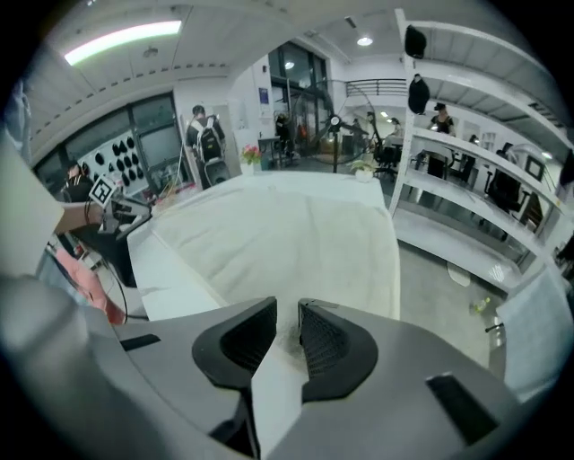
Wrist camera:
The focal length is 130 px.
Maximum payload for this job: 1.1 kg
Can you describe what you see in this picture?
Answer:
My gripper points toward a table covered with a pale cloth in a busy indoor workspace, with white shelves on the right and several people around.
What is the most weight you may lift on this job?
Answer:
1.1 kg
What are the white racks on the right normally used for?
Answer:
Storing things
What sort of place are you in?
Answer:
An indoor workshop or lab
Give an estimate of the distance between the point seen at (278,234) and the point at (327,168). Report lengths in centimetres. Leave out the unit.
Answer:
324.0
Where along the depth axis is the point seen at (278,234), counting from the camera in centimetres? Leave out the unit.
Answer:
22.9
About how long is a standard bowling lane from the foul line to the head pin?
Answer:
It is about 18.3 metres, or 60 feet, long.
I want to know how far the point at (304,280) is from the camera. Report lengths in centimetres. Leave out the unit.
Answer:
15.3
